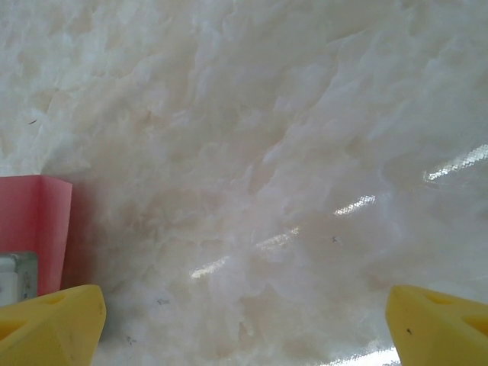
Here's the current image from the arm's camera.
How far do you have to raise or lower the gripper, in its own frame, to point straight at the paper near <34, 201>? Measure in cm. down 6.2 centimeters
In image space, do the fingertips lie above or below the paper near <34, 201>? below
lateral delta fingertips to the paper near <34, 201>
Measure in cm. left 19.7 centimeters
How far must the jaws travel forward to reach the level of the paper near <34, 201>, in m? 0.178 meters
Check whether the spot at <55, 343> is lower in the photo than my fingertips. yes
